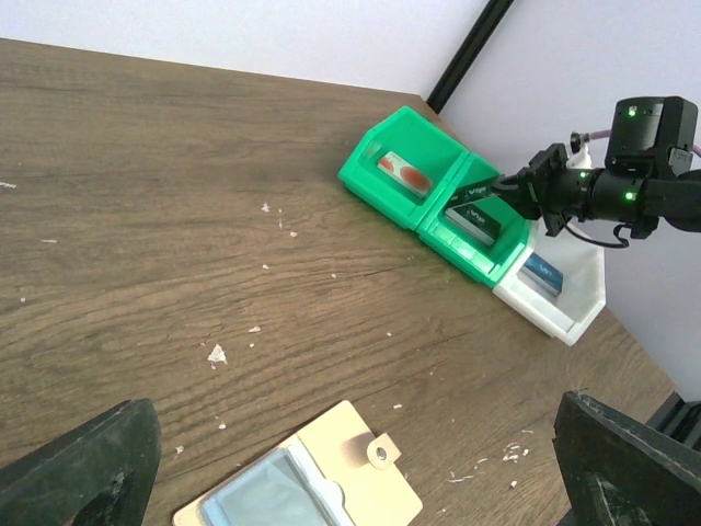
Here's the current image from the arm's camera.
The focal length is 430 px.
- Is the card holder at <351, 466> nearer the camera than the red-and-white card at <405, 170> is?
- Yes
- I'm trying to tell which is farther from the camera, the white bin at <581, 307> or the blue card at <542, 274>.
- The blue card
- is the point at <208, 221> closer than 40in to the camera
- Yes
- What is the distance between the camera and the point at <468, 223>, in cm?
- 63.2cm
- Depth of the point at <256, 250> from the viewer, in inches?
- 17.3in
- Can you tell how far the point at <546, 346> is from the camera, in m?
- 0.550m
